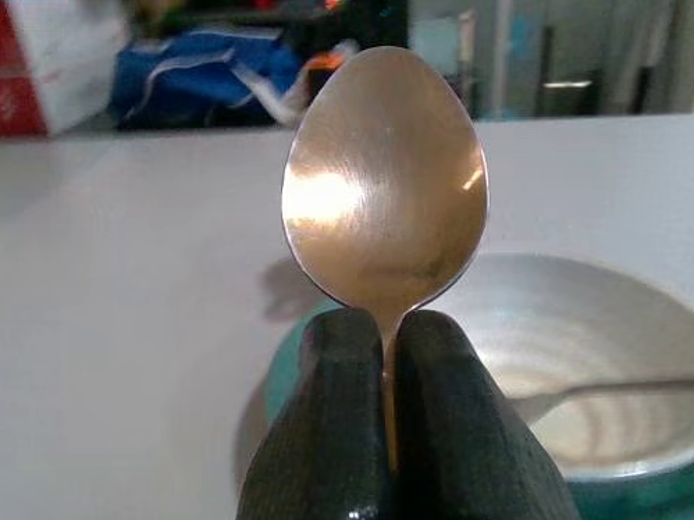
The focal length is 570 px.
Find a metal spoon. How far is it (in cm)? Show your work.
Location: (383, 180)
Opposite edges: (282, 213), (456, 278)
Span in pixels = sqrt((456 - 282)**2 + (278 - 213)**2) = 186 px
Real span ~ 4.1 cm
Depth = focal length * real span / span in pixels = 570 * 4.1 / 186 = 12.6 cm
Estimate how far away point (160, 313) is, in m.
0.40
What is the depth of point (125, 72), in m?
0.89
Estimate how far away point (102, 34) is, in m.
1.03
